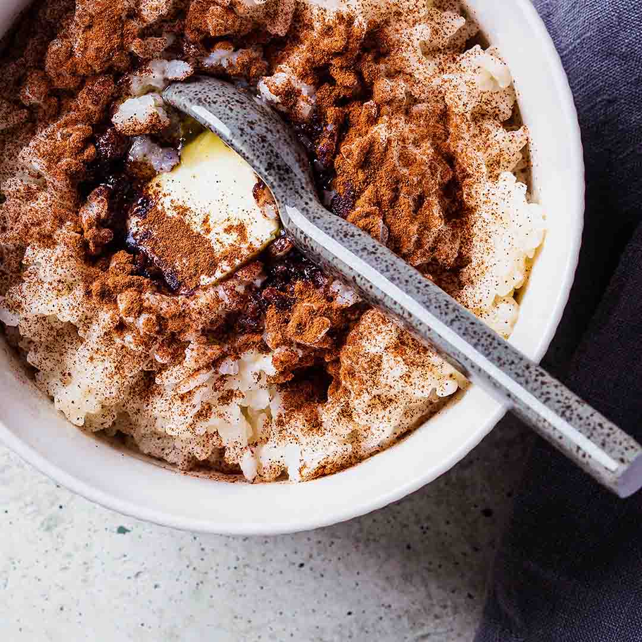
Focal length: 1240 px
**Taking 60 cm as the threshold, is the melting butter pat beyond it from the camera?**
No

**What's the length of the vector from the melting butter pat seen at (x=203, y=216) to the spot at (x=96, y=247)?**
2.3 cm

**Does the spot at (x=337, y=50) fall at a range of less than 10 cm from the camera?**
No

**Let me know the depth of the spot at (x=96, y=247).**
25.2 cm

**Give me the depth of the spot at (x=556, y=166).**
24.1 cm

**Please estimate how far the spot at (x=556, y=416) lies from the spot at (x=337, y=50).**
8.8 cm

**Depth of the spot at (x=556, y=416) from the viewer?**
20.6 cm

